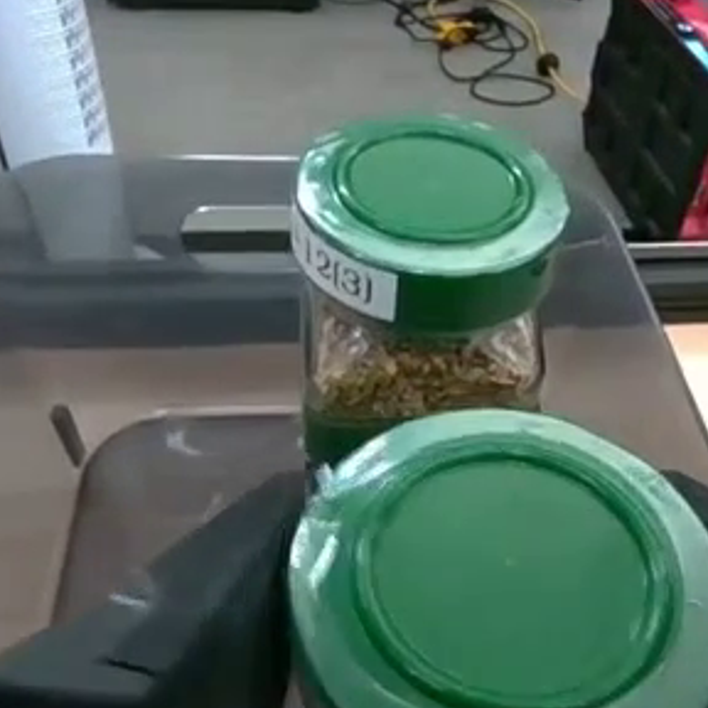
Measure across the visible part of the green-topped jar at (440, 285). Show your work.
True span ≈ 3.9 cm
Edge pixels: (308, 294), (546, 279)
Span in pixels = √((546 - 308)² + (294 - 279)²) = 238 px
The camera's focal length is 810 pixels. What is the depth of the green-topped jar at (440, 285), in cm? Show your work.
Depth = focal length · true span / span in pixels = 810 · 3.9 / 238 = 13.3 cm
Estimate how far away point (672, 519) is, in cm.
8.6
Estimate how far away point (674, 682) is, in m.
0.075
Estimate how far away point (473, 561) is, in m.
0.080
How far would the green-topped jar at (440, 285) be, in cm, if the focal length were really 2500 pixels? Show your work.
Depth = focal length · true span / span in pixels = 2500 · 3.9 / 238 = 41.0 cm
